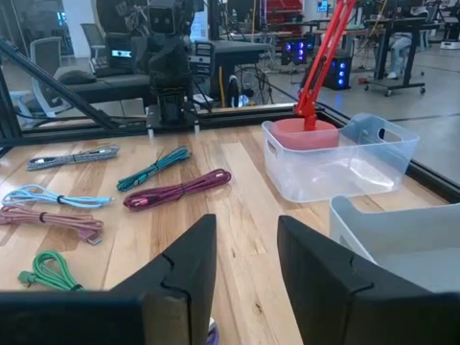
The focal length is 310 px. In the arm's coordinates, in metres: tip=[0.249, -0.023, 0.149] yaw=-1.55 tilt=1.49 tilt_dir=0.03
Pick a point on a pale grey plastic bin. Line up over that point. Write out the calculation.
Pale grey plastic bin: at (450, 245)
Where the gripper would land: below the picture
Offset right in the picture ≈ 0.239 m
Offset up in the picture ≈ 0.180 m
Picture right, in the arm's axes = (cos(yaw), sin(yaw)) = (cos(-1.55), sin(-1.55)) = (0.021, -1.000)
Picture up, in the arm's axes = (-sin(yaw), cos(yaw)) = (1.000, 0.021)
Move = offset right * picture right + offset up * picture up = 0.239 * (0.021, -1.000) + 0.180 * (1.000, 0.021) = (0.185, -0.235) m
Goal = tip + move = (0.249, -0.023) + (0.185, -0.235) = (0.434, -0.258) m
Distance to move = sqrt(0.185^2 + (-0.235)^2) = 0.299 m
Already lined up (within 0.02 m)? 0.299 >= 0.02, so no
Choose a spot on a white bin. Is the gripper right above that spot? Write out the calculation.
White bin: at (358, 168)
Where the gripper would land: below the picture
Offset right in the picture ≈ 0.178 m
Offset up in the picture ≈ 0.298 m
Picture right, in the arm's axes = (cos(yaw), sin(yaw)) = (cos(-1.55), sin(-1.55)) = (0.021, -1.000)
Picture up, in the arm's axes = (-sin(yaw), cos(yaw)) = (1.000, 0.021)
Move = offset right * picture right + offset up * picture up = 0.178 * (0.021, -1.000) + 0.298 * (1.000, 0.021) = (0.302, -0.172) m
Goal = tip + move = (0.249, -0.023) + (0.302, -0.172) = (0.551, -0.195) m
Distance to move = sqrt(0.302^2 + (-0.172)^2) = 0.348 m
Lined up (within 0.02 m)? 0.348 >= 0.02, so no
